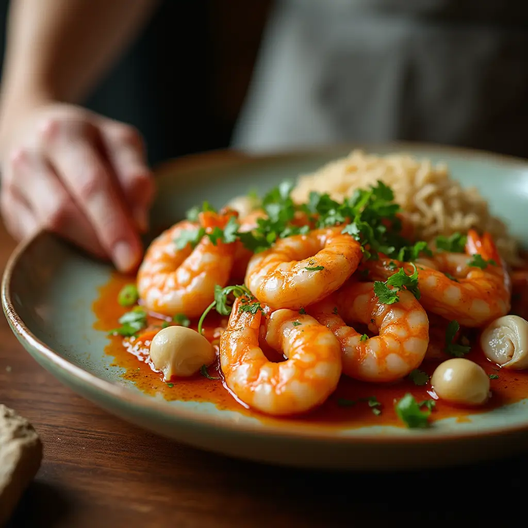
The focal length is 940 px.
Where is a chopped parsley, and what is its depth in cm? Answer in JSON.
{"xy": [224, 301], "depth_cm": 39.8}
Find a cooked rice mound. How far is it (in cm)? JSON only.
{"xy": [412, 194], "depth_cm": 47.3}
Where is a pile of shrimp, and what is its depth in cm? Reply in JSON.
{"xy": [319, 307], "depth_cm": 37.8}
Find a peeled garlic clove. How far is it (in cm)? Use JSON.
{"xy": [180, 351], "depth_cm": 37.1}
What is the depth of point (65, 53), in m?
0.595
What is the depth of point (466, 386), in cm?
35.0
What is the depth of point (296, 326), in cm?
35.9
